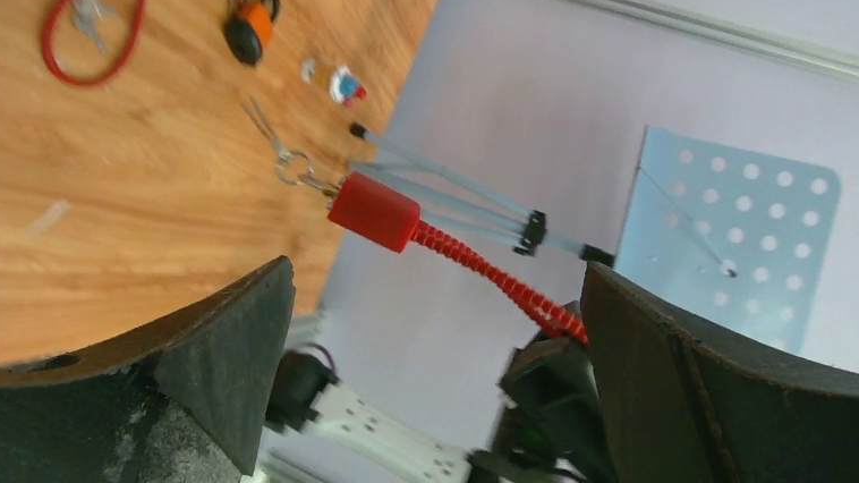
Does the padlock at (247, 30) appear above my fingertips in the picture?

yes

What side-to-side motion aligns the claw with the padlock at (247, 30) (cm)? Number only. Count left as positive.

17.1

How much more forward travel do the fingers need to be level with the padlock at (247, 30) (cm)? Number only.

31.6

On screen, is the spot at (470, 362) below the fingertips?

yes

